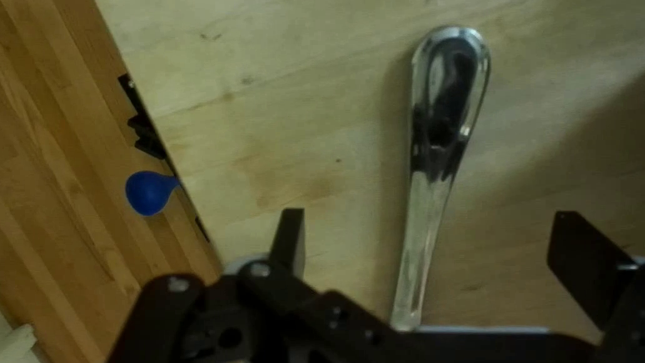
The distance between the lens and the handle seen at <448, 87> is 14.6cm.
The spot at pixel <59, 258> is at a depth of 129.0cm.
The vector from the handle seen at <448, 87> to the spot at pixel <125, 338> has a length of 11.4cm.
From the viewpoint of this photo, the spot at pixel <59, 254> is 128.7cm away.
Straight-line distance, the spot at pixel <344, 24> to the spot at pixel <59, 258>: 138.0cm.
Relative to the camera, the spot at pixel <184, 261> sits at a depth of 126.1cm.
The distance from the spot at pixel <184, 261> to the spot at pixel <59, 254> is 34.8cm.
Measured from the camera, the farther of the spot at pixel <125, 338> and the spot at pixel <344, 24> is the spot at pixel <344, 24>.
